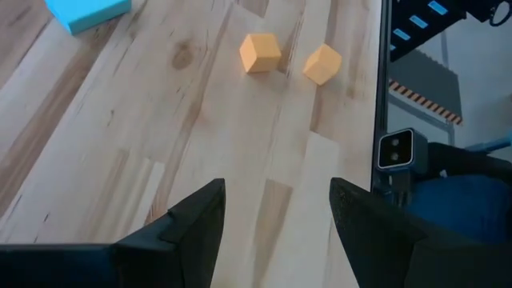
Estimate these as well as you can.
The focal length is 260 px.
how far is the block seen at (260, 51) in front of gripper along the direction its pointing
The block seen at (260, 51) lies ahead of the gripper tips, along the gripper axis, by 18.2 cm.
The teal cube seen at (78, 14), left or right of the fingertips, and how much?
The lateral offset of the teal cube seen at (78, 14) from the gripper fingertips is 16.1 cm left.
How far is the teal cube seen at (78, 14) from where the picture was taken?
The distance from the camera to the teal cube seen at (78, 14) is 21.5 cm.
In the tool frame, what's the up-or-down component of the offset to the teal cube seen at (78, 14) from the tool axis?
Seen from the wrist camera, the teal cube seen at (78, 14) sits off the gripper axis vertically, at 8.6 cm up.
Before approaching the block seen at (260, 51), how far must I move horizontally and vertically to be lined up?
The horizontal and vertical correction to target the block seen at (260, 51) is 0.8 cm left and 5.6 cm up.
